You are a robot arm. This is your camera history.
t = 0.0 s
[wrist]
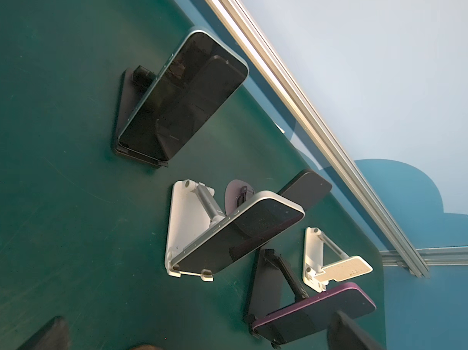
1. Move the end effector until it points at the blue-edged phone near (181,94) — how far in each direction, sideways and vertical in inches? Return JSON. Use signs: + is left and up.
{"left_in": 0.5, "up_in": 1.7}
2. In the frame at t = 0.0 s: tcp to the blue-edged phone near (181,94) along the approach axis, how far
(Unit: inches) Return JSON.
{"result_in": 7.5}
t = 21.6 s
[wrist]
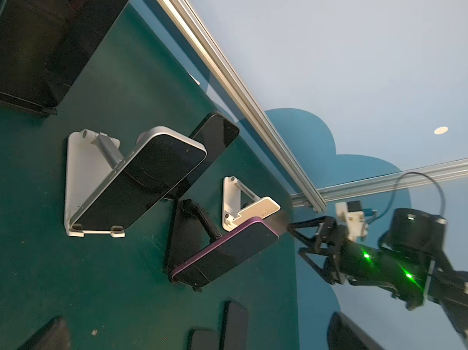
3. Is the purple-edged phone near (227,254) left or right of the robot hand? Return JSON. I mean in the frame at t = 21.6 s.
{"result": "right"}
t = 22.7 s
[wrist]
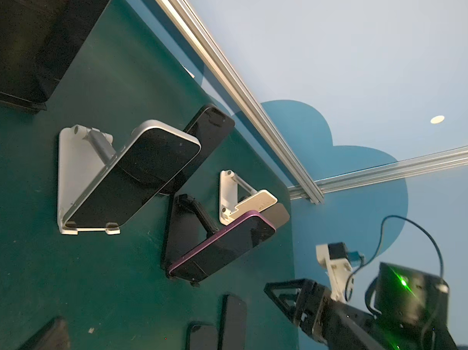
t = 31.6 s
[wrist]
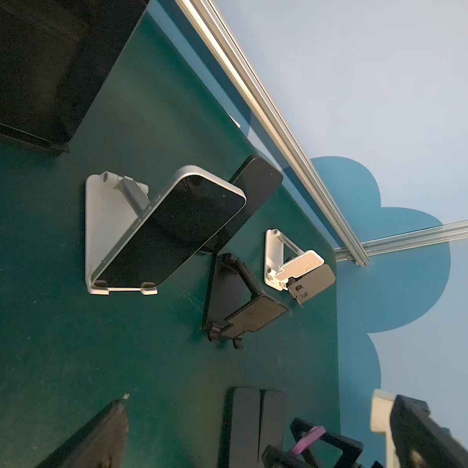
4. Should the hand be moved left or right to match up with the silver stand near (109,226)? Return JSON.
{"result": "left"}
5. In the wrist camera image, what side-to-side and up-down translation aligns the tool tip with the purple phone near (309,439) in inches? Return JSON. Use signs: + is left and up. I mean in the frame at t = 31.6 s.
{"left_in": -2.1, "up_in": -7.3}
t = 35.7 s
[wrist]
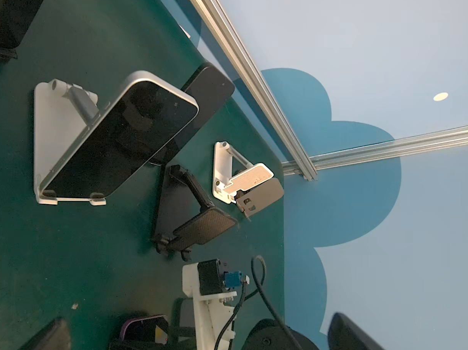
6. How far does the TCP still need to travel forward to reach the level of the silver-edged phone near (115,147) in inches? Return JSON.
{"result_in": 5.3}
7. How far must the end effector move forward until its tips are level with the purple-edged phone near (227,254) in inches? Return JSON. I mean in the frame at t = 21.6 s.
{"result_in": 7.9}
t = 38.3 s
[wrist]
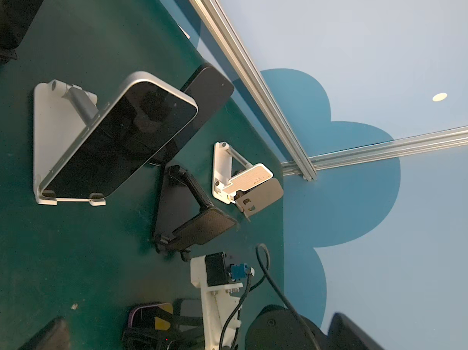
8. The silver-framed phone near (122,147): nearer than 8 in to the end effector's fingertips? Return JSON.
{"result": true}
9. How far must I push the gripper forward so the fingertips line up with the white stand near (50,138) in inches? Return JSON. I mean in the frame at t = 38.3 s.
{"result_in": 7.0}
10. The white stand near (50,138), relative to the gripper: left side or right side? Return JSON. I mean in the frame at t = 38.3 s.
{"result": "left"}
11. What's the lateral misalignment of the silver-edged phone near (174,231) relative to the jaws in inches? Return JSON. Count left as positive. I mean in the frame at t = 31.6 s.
{"left_in": 2.7}
